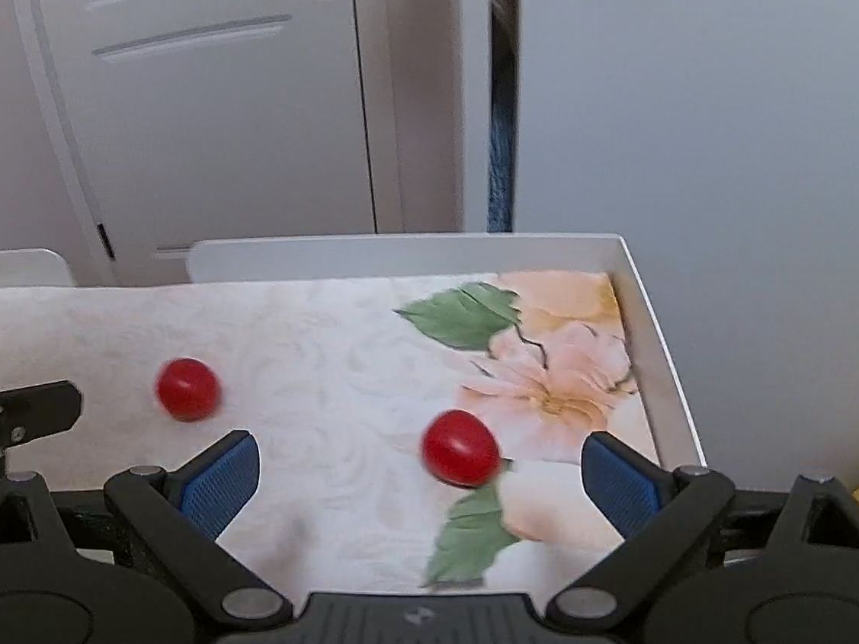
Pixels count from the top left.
<question>Counting objects from the left edge of the photo, would the small red fruit located at <187, 387> be counted before the larger red tomato located at <462, 453>?</question>
<answer>Yes.</answer>
<question>Viewed from the camera, which direction does the larger red tomato located at <462, 453> move if it trades places with the small red fruit located at <187, 387>: right or left?</question>
<answer>Left.</answer>
